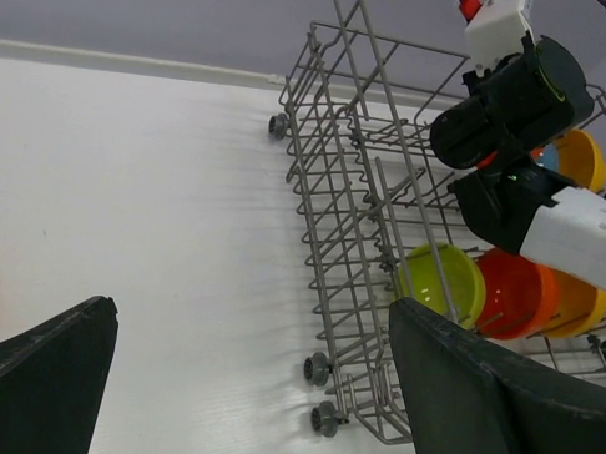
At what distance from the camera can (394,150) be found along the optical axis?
71.8 centimetres

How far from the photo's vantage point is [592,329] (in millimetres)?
622

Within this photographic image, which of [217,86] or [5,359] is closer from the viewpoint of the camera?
[5,359]

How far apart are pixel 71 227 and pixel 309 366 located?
29.4cm

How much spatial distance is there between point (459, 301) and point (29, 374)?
494 millimetres

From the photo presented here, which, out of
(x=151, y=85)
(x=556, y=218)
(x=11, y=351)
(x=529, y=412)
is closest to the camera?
(x=529, y=412)

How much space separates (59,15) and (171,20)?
0.437ft

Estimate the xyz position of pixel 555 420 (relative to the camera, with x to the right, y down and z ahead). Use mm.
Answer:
(33, 26, 65)

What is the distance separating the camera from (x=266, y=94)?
2.335 ft

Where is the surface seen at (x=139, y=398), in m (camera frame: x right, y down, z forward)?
(-0.156, 0.162, 0.445)

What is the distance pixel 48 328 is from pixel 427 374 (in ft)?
0.29

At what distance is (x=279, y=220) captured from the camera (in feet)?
2.00

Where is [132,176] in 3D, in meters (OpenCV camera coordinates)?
(-0.199, -0.059, 0.561)

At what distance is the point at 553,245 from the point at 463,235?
11.22 inches

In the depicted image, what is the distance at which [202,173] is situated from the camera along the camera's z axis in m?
0.60

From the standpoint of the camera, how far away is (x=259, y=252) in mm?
577

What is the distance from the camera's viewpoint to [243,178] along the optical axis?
0.62 meters

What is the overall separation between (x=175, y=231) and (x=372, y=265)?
0.791ft

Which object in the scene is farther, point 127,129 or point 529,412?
point 127,129

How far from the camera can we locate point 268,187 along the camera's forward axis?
0.63 meters

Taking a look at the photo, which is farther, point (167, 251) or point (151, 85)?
point (151, 85)

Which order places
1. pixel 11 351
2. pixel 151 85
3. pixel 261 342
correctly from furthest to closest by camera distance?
pixel 151 85
pixel 261 342
pixel 11 351

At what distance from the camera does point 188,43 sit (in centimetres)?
65.5
